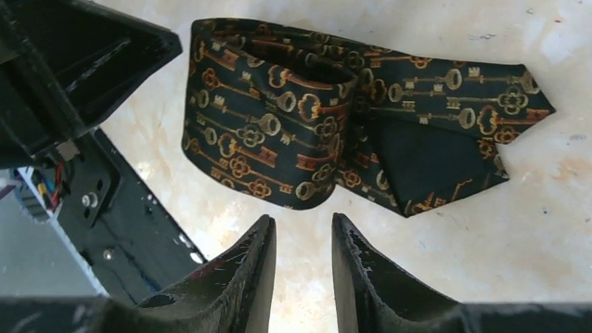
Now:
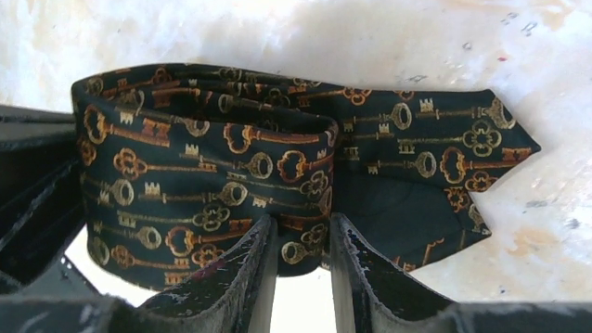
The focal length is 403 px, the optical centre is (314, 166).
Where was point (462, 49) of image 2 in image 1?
[526, 13]
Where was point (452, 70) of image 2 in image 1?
[516, 29]
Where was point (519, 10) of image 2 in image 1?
out of view
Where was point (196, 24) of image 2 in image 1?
out of view
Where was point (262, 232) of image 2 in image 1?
on the gripper
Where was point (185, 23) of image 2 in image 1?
out of view
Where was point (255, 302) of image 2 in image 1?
on the gripper
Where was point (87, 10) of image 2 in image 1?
out of view
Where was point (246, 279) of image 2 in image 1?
on the gripper
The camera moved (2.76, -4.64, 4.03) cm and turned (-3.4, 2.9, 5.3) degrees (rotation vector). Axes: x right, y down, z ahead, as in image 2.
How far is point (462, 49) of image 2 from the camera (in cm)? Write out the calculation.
Match in image 1: (526, 13)
Lens distortion: small
With the camera's turn undone = (526, 13) rotated by (3.4, -2.9, -5.3) degrees = (490, -29)
Shift in y = -29 − 49 = -78 px
Pixels from centre = -29 − 166 = -195 px
Depth = (focal length × move down − pixels from centre × move ahead) ÷ shift = (403 × (-4.64) − (-195) × 4.03) ÷ (-78) = (-1869.92 − (-785.85)) ÷ (-78) = -1084.07 ÷ (-78) = 13.9 cm
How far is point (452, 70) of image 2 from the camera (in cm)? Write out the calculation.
Match in image 1: (516, 29)
Lens distortion: small
With the camera's turn undone = (516, 29) rotated by (3.4, -2.9, -5.3) degrees = (481, -12)
Shift in y = -12 − 70 = -82 px
Pixels from centre = -12 − 166 = -178 px
Depth = (focal length × move down − pixels from centre × move ahead) ÷ shift = (403 × (-4.64) − (-178) × 4.03) ÷ (-82) = (-1869.92 − (-717.34)) ÷ (-82) = -1152.58 ÷ (-82) = 14.1 cm
